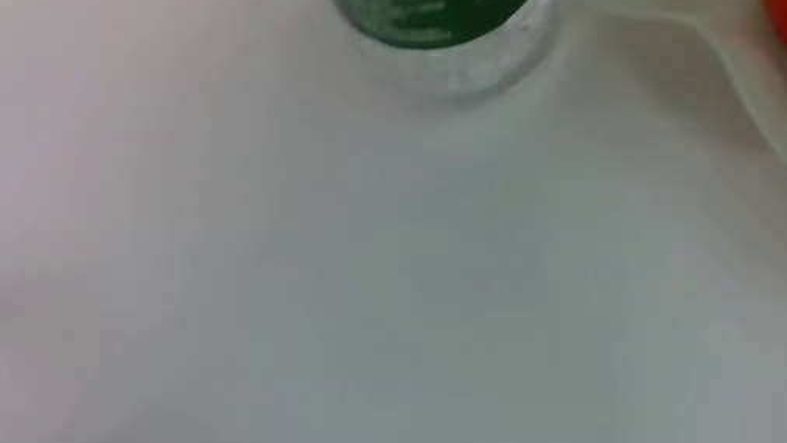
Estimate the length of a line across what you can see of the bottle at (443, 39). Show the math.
True span ~ 5.3 cm
Edges: (358, 39), (549, 39)
Span in the image = 549 - 358 = 191 px
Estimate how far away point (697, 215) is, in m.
0.251
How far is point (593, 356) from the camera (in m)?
0.244
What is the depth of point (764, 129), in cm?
25.1
